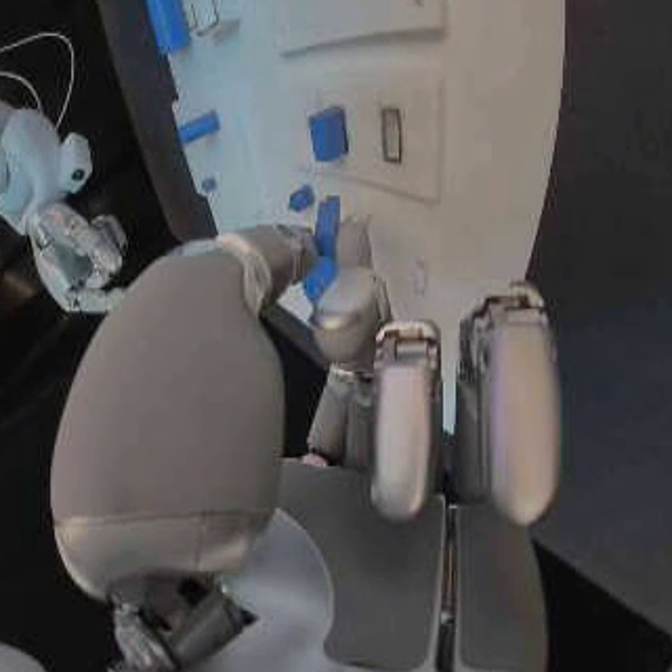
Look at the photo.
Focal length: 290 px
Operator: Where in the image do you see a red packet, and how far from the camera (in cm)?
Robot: Not visible
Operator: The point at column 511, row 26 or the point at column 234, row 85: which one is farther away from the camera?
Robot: The point at column 234, row 85
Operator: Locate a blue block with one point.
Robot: column 164, row 11
